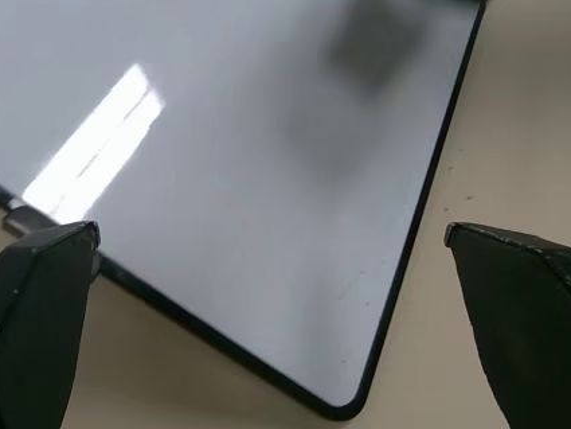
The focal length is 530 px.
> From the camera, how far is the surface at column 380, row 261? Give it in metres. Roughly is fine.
about 0.22 metres
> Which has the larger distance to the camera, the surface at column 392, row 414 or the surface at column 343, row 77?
the surface at column 343, row 77
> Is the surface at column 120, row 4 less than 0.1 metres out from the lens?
no
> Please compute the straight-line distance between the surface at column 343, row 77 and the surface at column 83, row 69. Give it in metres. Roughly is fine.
about 0.12 metres
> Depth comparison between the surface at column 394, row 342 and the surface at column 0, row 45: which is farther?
the surface at column 394, row 342
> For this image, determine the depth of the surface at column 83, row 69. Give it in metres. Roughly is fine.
about 0.18 metres
